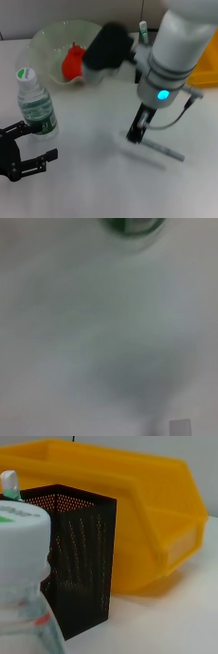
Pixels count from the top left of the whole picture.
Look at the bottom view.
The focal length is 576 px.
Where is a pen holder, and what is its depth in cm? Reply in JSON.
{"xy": [75, 550], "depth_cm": 45.2}
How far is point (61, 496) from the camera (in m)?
0.52
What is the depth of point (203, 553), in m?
0.70
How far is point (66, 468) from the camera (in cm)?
54.8
